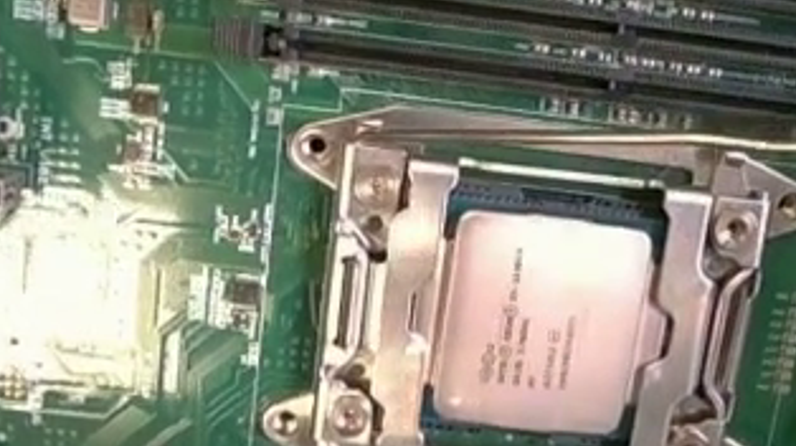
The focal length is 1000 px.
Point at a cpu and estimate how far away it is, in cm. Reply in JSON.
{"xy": [548, 323], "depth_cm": 19.3}
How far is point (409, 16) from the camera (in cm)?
18.5
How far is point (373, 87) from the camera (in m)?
0.19
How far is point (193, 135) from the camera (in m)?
0.19
